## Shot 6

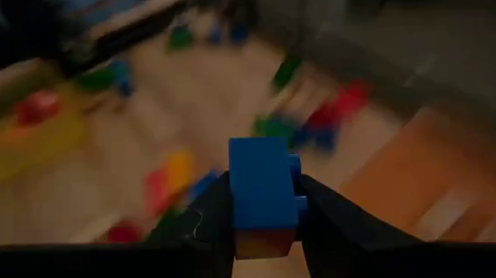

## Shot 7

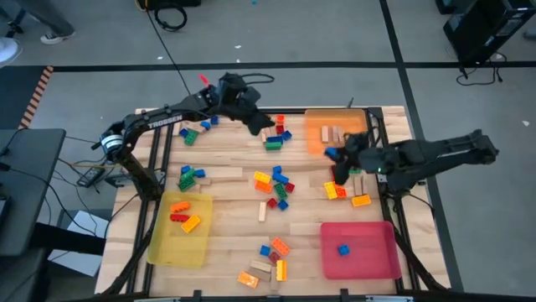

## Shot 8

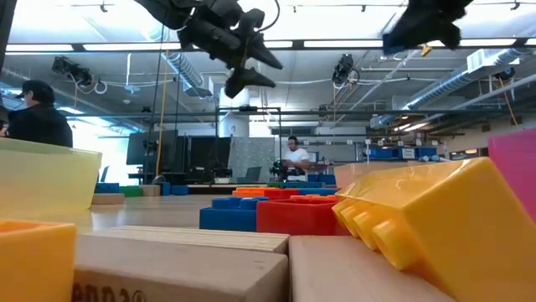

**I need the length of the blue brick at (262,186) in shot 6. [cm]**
4.0

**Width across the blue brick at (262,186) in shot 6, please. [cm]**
1.9

